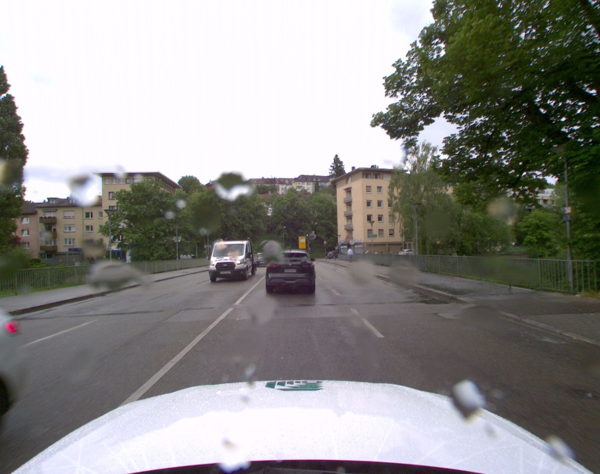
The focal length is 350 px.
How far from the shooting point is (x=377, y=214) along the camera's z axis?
70.1m

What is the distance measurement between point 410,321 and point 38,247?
84.5 meters

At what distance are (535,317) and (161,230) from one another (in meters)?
62.8

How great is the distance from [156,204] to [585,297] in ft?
176

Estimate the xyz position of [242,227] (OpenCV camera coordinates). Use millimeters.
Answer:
(-11326, -1723, 67107)

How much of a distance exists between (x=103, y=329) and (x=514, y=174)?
54.5 ft

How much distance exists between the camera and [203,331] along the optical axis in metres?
6.70

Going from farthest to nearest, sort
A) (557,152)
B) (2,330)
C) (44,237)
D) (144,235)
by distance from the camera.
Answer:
(44,237) → (144,235) → (557,152) → (2,330)

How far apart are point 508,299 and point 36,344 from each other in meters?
10.2

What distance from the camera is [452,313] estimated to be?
8.34 m

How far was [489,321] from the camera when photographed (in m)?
7.39

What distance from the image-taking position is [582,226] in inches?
407

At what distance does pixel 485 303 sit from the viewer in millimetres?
9223

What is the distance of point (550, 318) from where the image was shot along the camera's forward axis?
7201 millimetres

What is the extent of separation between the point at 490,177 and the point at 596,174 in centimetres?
557

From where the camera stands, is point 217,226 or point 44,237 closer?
point 217,226

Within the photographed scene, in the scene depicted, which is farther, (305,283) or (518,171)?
(518,171)

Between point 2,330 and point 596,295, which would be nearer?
point 2,330

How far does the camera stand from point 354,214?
7208 cm

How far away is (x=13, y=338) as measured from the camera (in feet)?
9.45

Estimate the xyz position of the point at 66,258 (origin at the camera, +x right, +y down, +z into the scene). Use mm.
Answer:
(-48339, 4493, 70049)

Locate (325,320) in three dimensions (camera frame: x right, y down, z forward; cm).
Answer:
(55, 184, 768)

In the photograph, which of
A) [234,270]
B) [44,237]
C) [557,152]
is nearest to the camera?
[557,152]
